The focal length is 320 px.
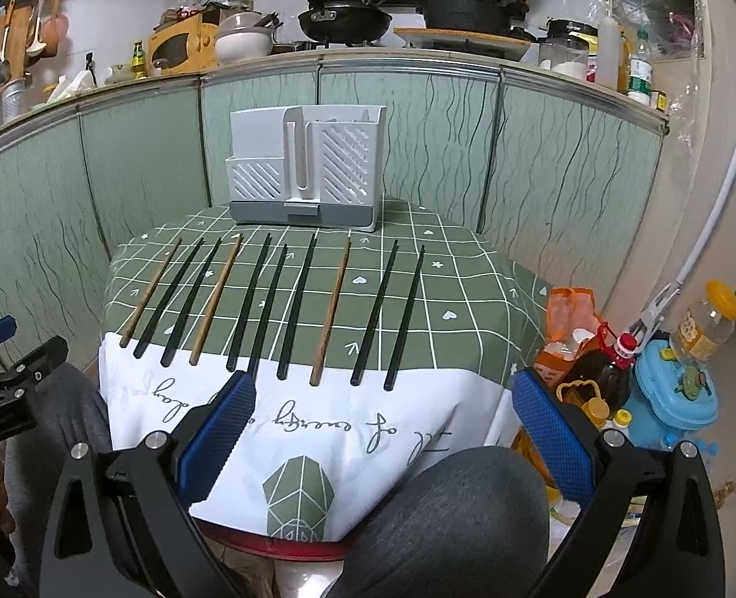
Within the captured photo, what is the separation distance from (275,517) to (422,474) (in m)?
0.113

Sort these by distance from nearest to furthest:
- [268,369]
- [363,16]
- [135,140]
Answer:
[268,369] < [135,140] < [363,16]

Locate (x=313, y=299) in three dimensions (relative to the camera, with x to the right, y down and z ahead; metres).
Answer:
(-0.058, 0.001, 0.335)

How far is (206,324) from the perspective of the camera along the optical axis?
29.3 centimetres

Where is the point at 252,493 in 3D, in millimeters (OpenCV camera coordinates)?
(-78, 129, 170)

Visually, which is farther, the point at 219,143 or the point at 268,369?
the point at 219,143

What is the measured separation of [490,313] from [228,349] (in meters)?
0.269

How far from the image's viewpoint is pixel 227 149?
0.860m

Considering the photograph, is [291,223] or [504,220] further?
[504,220]

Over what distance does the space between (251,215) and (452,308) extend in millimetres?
339

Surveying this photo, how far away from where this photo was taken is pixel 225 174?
0.920 m

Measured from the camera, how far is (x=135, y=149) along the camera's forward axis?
63.3cm

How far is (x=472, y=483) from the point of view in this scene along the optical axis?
0.609 ft

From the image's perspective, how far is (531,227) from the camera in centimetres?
69.6

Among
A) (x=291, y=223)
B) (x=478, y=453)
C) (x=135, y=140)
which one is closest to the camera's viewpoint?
(x=478, y=453)

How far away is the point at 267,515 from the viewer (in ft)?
0.528

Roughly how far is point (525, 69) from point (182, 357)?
798 millimetres

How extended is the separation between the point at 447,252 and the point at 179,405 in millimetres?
377

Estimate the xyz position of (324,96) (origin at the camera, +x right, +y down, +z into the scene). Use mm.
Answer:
(-117, -517, 686)

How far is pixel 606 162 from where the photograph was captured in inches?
20.88

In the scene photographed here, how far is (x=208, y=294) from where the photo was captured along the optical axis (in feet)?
1.100

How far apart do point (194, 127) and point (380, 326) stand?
3.197 feet

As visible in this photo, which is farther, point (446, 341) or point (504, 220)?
point (504, 220)
